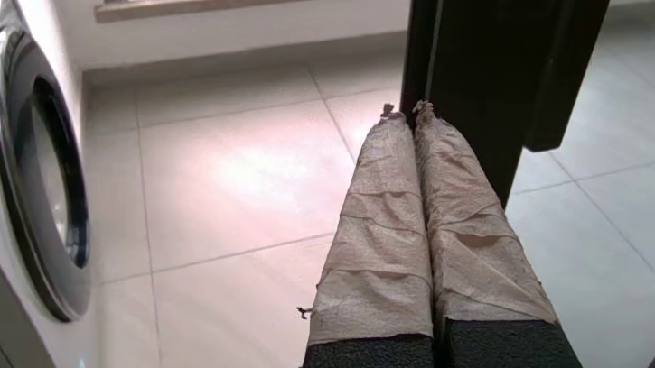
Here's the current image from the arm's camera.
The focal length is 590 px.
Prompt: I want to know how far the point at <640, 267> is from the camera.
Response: 5 ft

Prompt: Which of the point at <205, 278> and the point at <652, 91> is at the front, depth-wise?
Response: the point at <205, 278>

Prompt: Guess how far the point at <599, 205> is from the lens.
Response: 6 ft

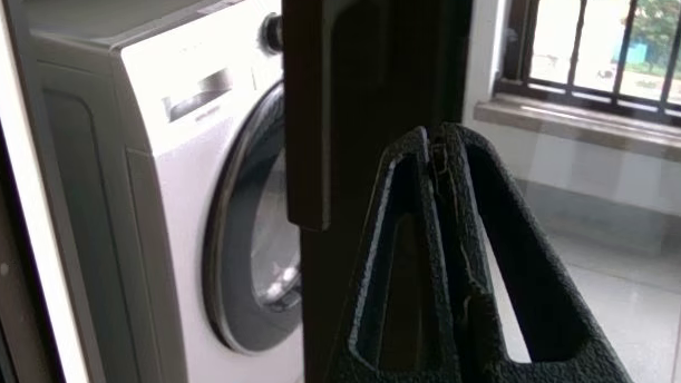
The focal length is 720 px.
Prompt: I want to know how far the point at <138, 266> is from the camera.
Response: 3 ft

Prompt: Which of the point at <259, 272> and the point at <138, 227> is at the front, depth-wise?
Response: the point at <138, 227>

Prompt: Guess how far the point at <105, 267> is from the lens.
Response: 3 ft

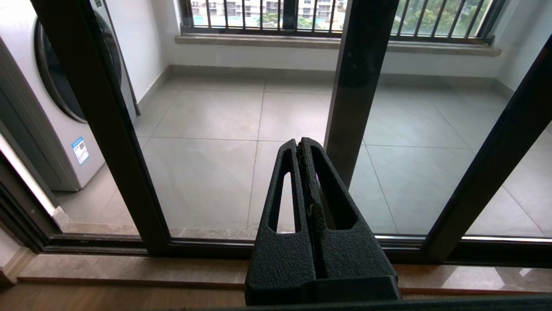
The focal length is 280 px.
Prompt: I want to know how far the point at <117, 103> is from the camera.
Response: 2 ft

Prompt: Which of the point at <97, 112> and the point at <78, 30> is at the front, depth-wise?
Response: the point at <78, 30>

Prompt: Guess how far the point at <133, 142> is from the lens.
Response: 2 ft

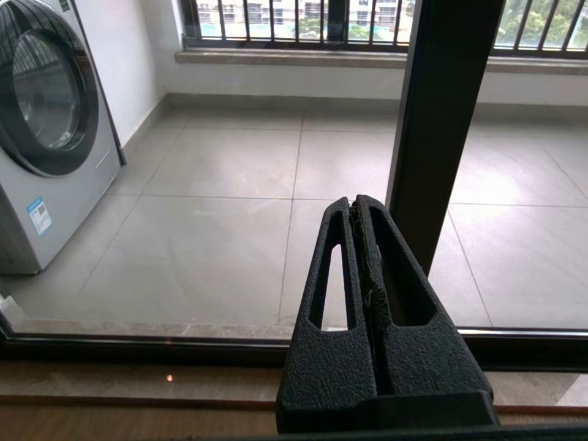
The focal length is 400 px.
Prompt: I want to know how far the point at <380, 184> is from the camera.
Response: 6 ft

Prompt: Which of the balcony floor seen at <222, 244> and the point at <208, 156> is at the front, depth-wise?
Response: the balcony floor seen at <222, 244>

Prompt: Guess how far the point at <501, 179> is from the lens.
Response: 6 ft

